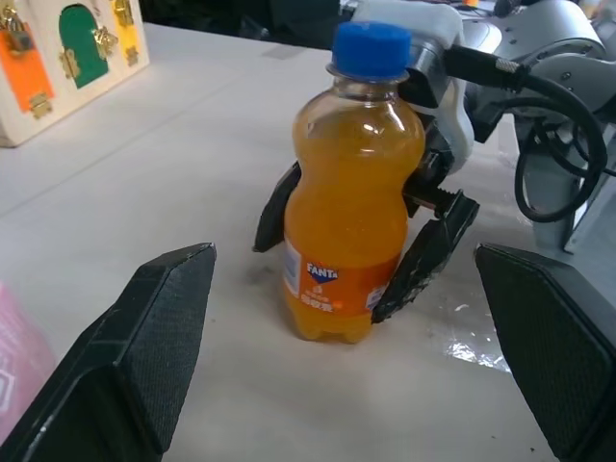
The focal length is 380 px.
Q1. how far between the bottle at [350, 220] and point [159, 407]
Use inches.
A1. I get 4.1 in.

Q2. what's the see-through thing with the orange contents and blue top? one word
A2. Bottle

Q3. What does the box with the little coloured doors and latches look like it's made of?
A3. Light-coloured wood

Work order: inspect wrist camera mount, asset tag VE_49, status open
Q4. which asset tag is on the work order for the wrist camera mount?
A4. The asset tag is VE_49.

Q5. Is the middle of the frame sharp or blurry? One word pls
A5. Sharp

